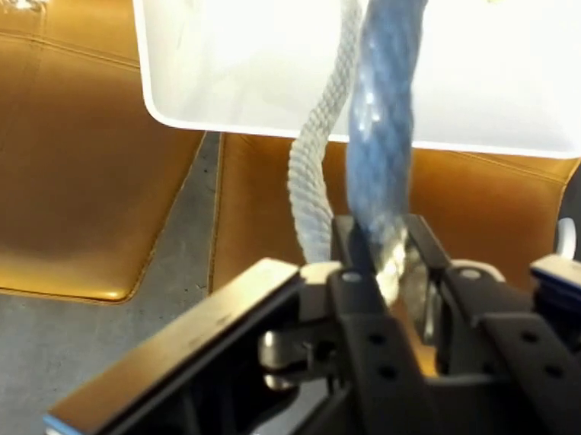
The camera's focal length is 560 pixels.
Which is closer: the spot at (475, 433), the spot at (446, 107)?
(A) the spot at (446, 107) (B) the spot at (475, 433)
(B)
Estimate the camera's range to the spot at (221, 274).
(A) 290.5 cm (B) 165.2 cm (C) 53.4 cm (D) 94.0 cm
(C)
how far the spot at (475, 433) from the spot at (532, 64)
(A) 28.0 cm (B) 52.0 cm (C) 96.6 cm (D) 15.1 cm
(B)
From where the camera sits, does the spot at (161, 319) lie nearer than the spot at (532, 64)?
(A) Yes (B) No
(B)
Find the depth of the spot at (575, 388).
(A) 6.1 cm (B) 4.3 cm (C) 8.6 cm
(C)
I want to know how far the spot at (170, 23) is from the camera.
(A) 44.4 cm (B) 11.4 cm (C) 22.5 cm
(A)
For the log: distance between the spot at (170, 23) and the spot at (575, 388)?
(A) 89.4 cm (B) 42.6 cm (C) 29.4 cm (D) 61.7 cm
(B)
